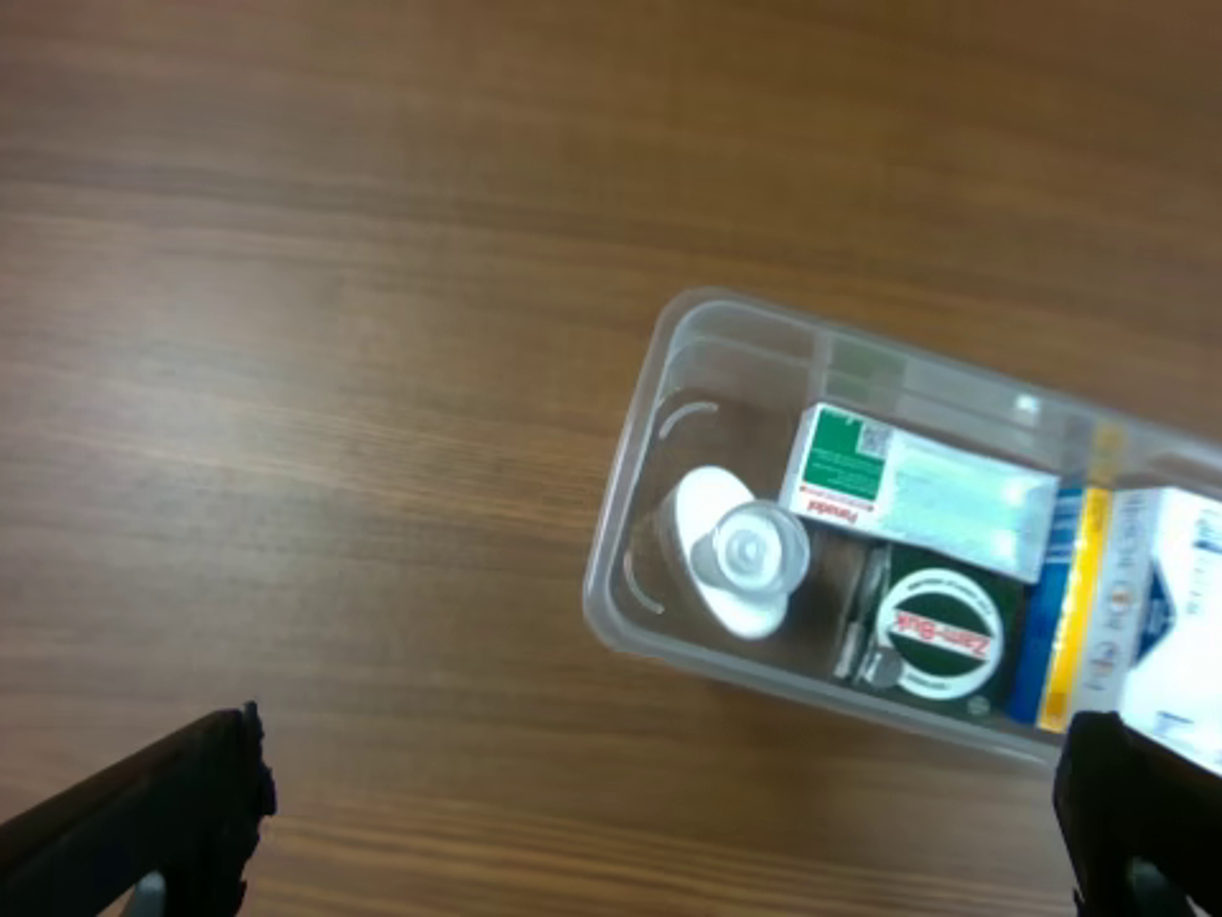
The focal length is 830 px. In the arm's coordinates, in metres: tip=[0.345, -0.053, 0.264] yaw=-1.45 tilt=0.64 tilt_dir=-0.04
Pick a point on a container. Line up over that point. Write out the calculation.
Container: at (752, 360)
Where the gripper would land: (588, 640)
Gap right in the image ≈ 0.063 m
Gap up in the image ≈ 0.117 m
Image right, in the arm's axes = (cos(yaw), sin(yaw)) = (cos(-1.45), sin(-1.45)) = (0.121, -0.993)
Image up, in the arm's axes = (-sin(yaw), cos(yaw)) = (0.993, 0.121)
Move = gap right × image right + gap up × image up = 0.063 × (0.121, -0.993) + 0.117 × (0.993, 0.121) = (0.124, -0.048) m
Goal = tip + move = (0.345, -0.053) + (0.124, -0.048) = (0.469, -0.101) m
Length of the move = √(0.124² + (-0.048)²) = 0.133 m
Lined up to begin with (within 0.02 m)? 0.133 ≥ 0.02, so no
